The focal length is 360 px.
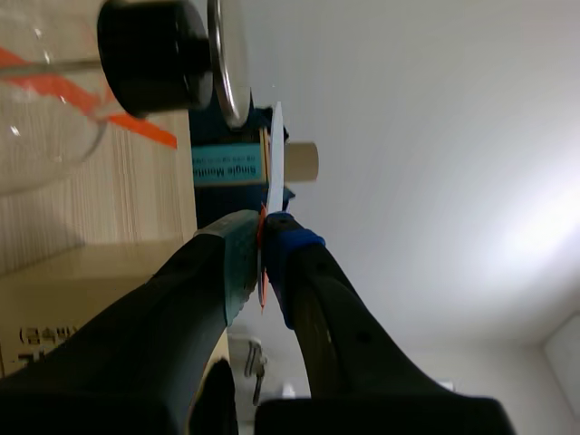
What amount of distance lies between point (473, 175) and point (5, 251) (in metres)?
1.29

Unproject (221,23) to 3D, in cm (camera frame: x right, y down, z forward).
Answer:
(-2.2, -5.8, 10.6)

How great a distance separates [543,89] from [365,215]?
679mm

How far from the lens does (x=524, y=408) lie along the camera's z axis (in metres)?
2.02

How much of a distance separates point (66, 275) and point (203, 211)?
42.7cm

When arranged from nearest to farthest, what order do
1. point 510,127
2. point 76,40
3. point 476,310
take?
point 76,40 → point 510,127 → point 476,310

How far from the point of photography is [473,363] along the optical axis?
2.21 metres

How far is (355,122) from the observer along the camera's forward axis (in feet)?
3.54

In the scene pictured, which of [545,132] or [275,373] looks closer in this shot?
[545,132]

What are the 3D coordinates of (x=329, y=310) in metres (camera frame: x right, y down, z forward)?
(0.007, 0.020, 0.074)

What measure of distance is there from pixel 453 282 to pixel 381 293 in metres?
0.34

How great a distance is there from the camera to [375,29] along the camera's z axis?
35.02 inches

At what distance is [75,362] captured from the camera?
0.185 ft

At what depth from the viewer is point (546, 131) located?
108.9 centimetres

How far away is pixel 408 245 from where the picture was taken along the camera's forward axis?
1.50 m

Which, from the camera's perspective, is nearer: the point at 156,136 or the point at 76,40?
the point at 76,40

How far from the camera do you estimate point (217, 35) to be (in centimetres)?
10.7

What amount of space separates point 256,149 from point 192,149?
115mm

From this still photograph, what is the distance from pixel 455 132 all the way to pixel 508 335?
1.62m

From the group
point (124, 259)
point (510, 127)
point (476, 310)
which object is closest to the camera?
point (124, 259)

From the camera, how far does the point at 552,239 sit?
1.45 metres

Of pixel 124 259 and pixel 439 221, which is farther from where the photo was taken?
pixel 439 221

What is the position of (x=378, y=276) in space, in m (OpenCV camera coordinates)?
(0.391, 0.292, 1.679)
